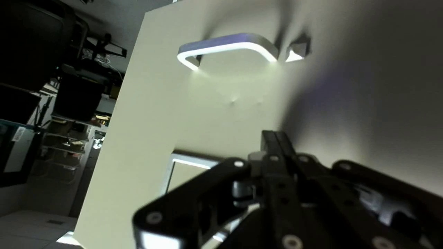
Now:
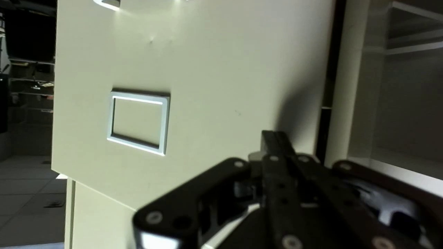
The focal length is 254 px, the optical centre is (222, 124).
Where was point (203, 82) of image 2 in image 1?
hidden
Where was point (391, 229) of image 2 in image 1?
on the gripper
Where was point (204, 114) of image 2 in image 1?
hidden
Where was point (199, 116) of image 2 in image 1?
hidden
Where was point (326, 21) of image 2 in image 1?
out of view
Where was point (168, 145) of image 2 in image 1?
hidden
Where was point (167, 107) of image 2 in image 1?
hidden
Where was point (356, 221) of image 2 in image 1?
on the gripper
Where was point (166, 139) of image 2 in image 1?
hidden
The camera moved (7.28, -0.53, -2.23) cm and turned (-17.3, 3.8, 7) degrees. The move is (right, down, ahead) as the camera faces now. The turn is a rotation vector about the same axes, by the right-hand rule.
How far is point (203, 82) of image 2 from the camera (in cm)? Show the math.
Same point in image 1: hidden, so can't triangulate
Estimated depth: about 23.5 cm
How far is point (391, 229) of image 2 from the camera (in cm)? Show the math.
Same point in image 1: it moves with the camera, so can't triangulate
Estimated depth: about 7.4 cm
